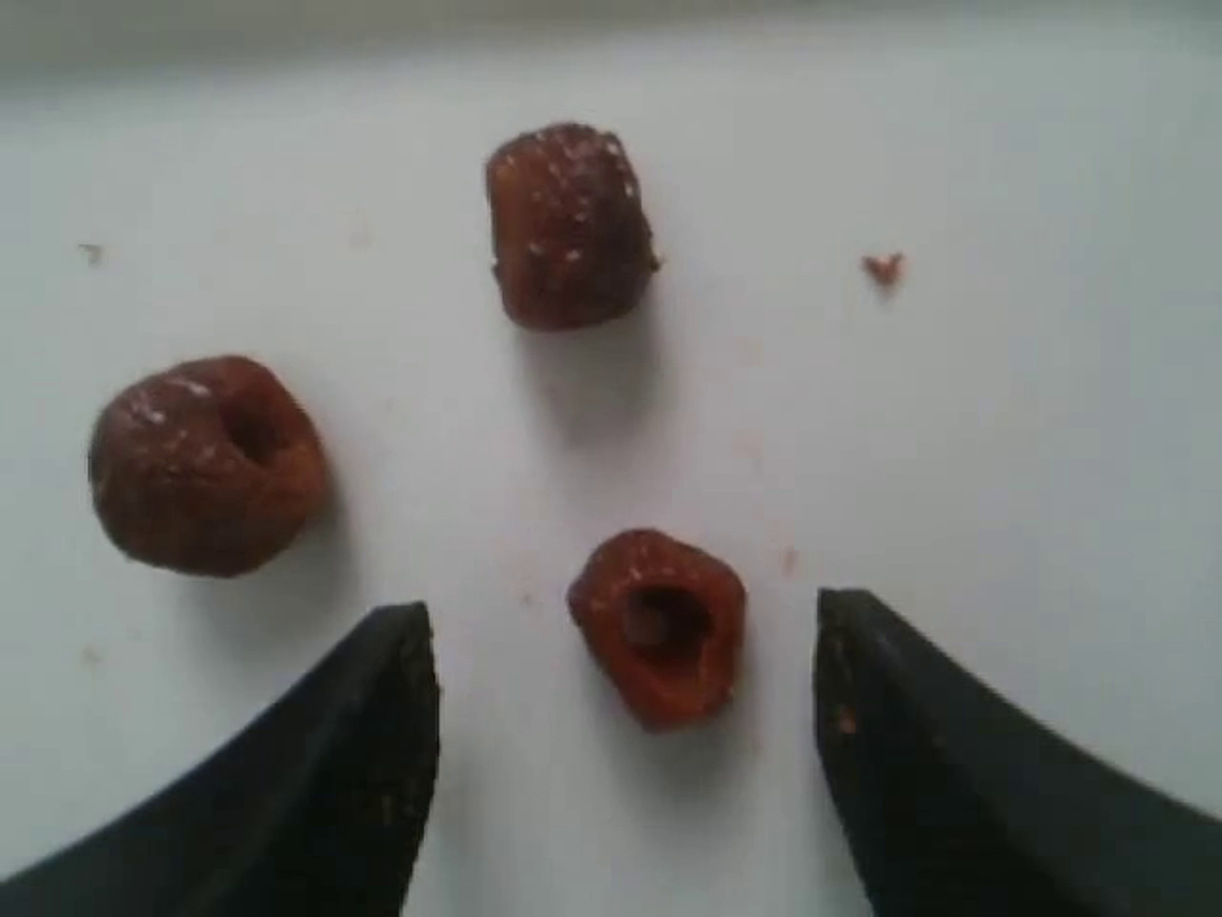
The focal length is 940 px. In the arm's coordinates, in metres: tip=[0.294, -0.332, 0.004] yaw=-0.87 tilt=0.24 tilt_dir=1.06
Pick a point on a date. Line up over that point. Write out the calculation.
Date: pixel (663, 623)
Where the gripper would land: (622, 656)
Offset right in the picture ≈ 0.006 m
Offset up in the picture ≈ 0.002 m
Picture right, in the arm's axes = (cos(yaw), sin(yaw)) = (cos(-0.87), sin(-0.87)) = (0.645, -0.764)
Picture up, in the arm's axes = (-sin(yaw), cos(yaw)) = (0.764, 0.645)
Move = offset right × picture right + offset up × picture up = 0.006 × (0.645, -0.764) + 0.002 × (0.764, 0.645) = (0.005, -0.003) m
Target = tip + move = (0.294, -0.332) + (0.005, -0.003) = (0.299, -0.335) m
Length of the move = √(0.005² + (-0.003)²) = 0.006 m
Already lined up (within 0.02 m)? 0.006 < 0.02, so yes
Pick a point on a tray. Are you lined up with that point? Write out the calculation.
Tray: pixel (993, 423)
Where the gripper would land: (622, 656)
Offset right in the picture ≈ 0.049 m
Offset up in the picture ≈ 0.030 m
Picture right, in the arm's axes = (cos(yaw), sin(yaw)) = (cos(-0.87), sin(-0.87)) = (0.645, -0.764)
Picture up, in the arm's axes = (-sin(yaw), cos(yaw)) = (0.764, 0.645)
Move = offset right × picture right + offset up × picture up = 0.049 × (0.645, -0.764) + 0.030 × (0.764, 0.645) = (0.055, -0.018) m
Target = tip + move = (0.294, -0.332) + (0.055, -0.018) = (0.349, -0.350) m
Length of the move = √(0.055² + (-0.018)²) = 0.058 m
Lined up (within 0.02 m)? 0.058 ≥ 0.02, so no
